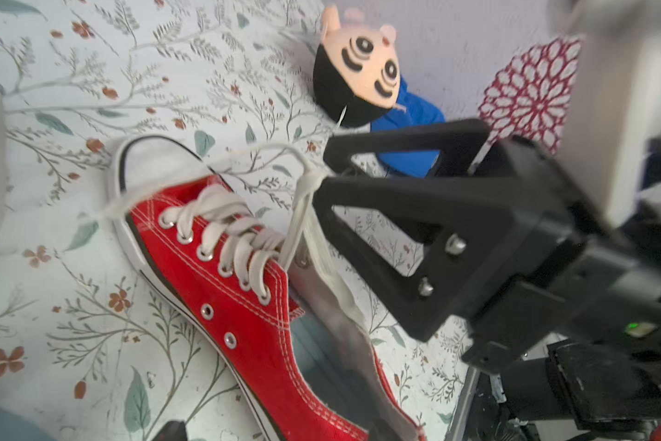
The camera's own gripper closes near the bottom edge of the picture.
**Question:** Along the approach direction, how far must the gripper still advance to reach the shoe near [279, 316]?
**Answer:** 57 mm

